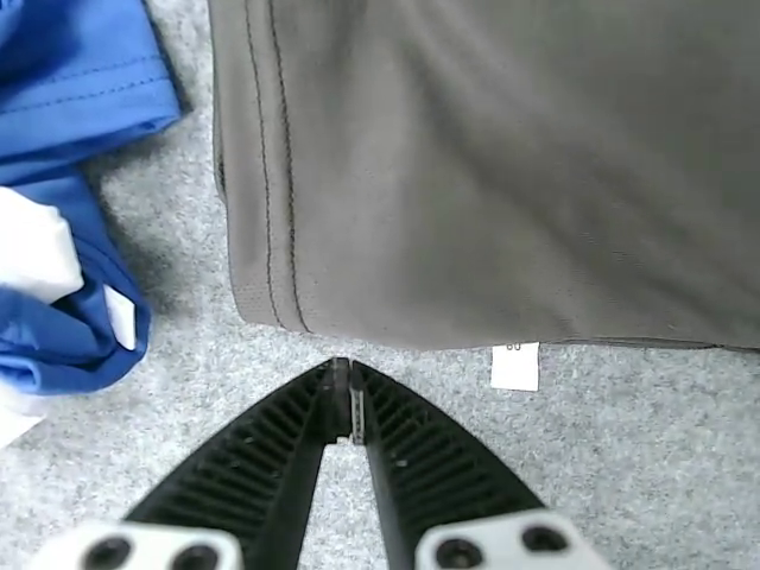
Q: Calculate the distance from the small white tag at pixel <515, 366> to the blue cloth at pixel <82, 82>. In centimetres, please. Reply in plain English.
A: roughly 15.5 centimetres
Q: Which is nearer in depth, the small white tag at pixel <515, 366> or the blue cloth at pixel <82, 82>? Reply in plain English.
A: The closer one is the blue cloth.
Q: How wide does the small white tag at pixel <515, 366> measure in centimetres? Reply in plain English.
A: Looks like 1.6 centimetres.
